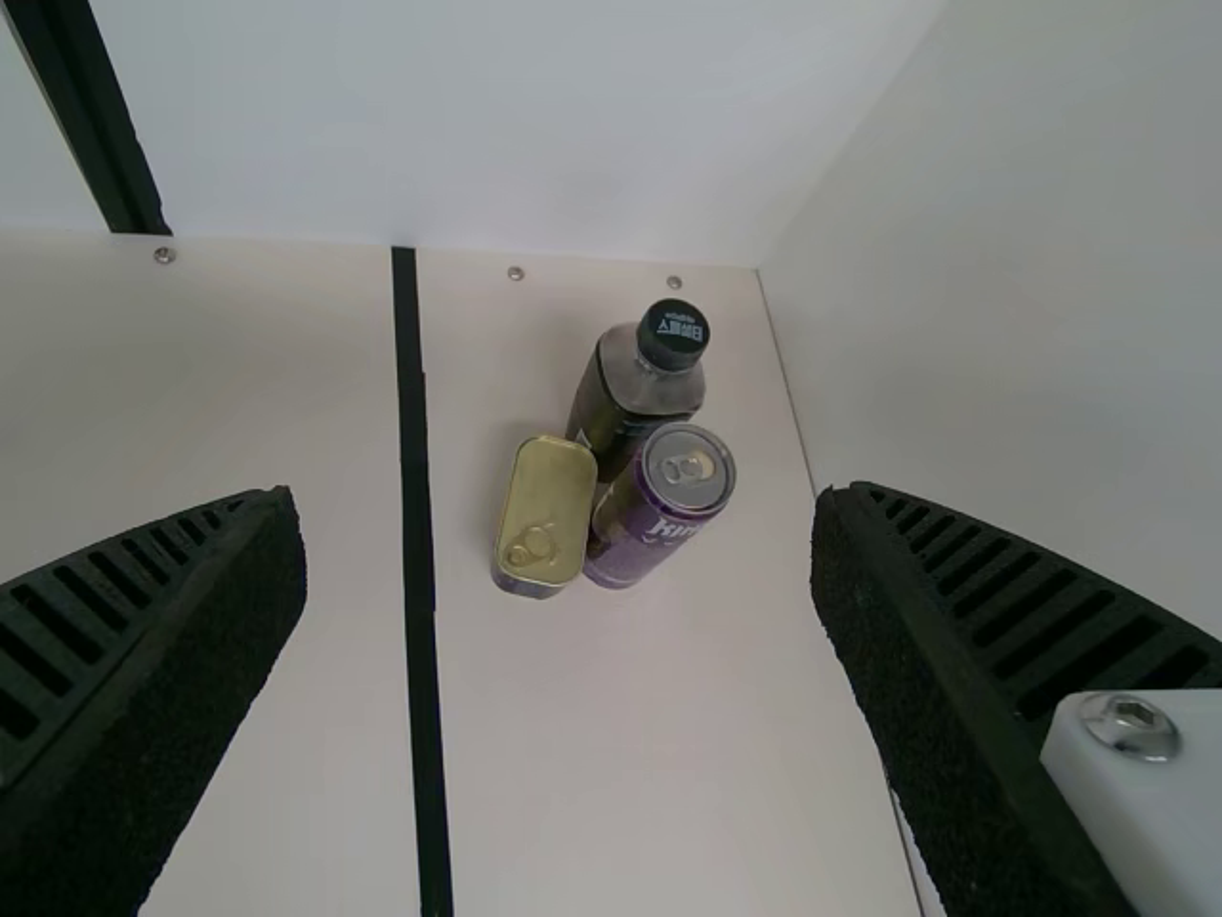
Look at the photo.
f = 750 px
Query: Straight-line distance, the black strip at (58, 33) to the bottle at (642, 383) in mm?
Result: 372
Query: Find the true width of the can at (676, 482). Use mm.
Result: 51
